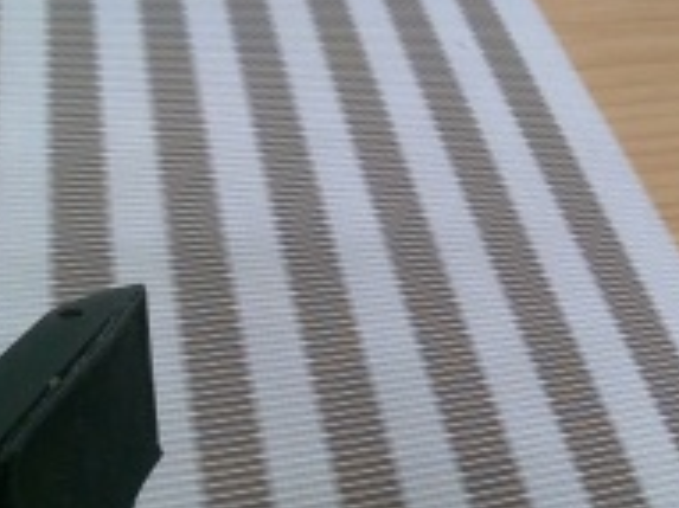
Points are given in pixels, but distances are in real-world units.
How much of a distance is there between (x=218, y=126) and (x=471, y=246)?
6.5 centimetres

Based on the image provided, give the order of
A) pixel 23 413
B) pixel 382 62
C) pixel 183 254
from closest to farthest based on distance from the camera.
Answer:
1. pixel 23 413
2. pixel 183 254
3. pixel 382 62

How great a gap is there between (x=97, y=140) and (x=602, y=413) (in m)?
0.122

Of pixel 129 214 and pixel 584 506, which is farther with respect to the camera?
pixel 129 214

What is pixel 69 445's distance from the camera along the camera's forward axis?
0.073 metres

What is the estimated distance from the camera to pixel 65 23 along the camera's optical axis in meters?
0.197

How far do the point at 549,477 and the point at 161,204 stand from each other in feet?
0.316

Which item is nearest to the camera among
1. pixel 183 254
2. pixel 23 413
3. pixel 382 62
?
pixel 23 413

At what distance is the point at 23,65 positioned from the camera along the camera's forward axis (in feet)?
0.609

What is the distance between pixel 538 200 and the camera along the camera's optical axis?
18.4cm

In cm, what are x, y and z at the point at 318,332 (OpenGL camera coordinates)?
(-0.4, -1.5, -15.2)

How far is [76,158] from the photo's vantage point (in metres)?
0.171

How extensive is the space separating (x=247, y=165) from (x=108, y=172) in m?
0.030

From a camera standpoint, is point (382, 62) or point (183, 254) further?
point (382, 62)

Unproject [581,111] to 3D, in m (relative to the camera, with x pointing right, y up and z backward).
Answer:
(0.065, 0.038, -0.207)

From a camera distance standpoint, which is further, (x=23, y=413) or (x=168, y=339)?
(x=168, y=339)

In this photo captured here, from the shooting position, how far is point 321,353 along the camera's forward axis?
5.88 inches

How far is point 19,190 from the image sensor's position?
163 mm

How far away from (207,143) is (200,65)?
0.027 meters

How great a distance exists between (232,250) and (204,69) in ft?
0.187

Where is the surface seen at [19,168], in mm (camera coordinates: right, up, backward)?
(-67, 18, -167)

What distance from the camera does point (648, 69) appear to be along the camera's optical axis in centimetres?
22.4

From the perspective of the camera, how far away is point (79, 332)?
0.083 metres
